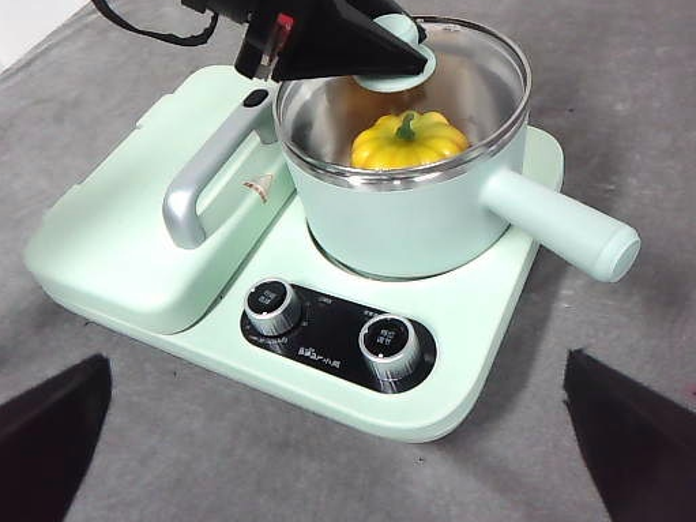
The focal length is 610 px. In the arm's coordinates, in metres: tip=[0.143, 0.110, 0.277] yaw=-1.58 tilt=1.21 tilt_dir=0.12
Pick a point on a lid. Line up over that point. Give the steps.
Lid: at (470, 71)
Going straight down, the gripper lands: below the image
Error right in the image ≈ 0.050 m
Error up in the image ≈ 0.278 m
Image right, in the arm's axes = (cos(yaw), sin(yaw)) = (cos(-1.58), sin(-1.58)) = (-0.009, -1.000)
Image up, in the arm's axes = (-sin(yaw), cos(yaw)) = (1.000, -0.009)
Move = error right × image right + error up × image up = 0.050 × (-0.009, -1.000) + 0.278 × (1.000, -0.009) = (0.278, -0.053) m
Target = tip + move = (0.143, 0.110) + (0.278, -0.053) = (0.421, 0.057) m
Length of the move = √(0.278² + (-0.053)²) = 0.283 m
Lined up before moving (within 0.02 m)? 0.283 ≥ 0.02, so no
